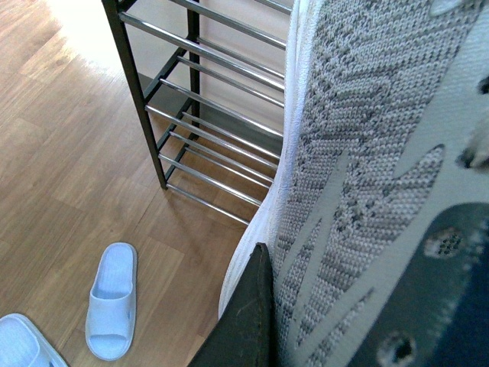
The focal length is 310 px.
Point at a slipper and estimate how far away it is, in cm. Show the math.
Location: (111, 316)
Opposite edges: (89, 297), (135, 304)
Size in pixels = √((135 − 89)² + (304 − 297)²) = 47 px
Physical size ≈ 8.7 cm
Depth = focal length × physical size / size in pixels = 310 × 8.7 / 47 = 57.4 cm
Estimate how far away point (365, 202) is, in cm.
6.4
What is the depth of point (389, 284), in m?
0.05
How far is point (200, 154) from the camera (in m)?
0.76
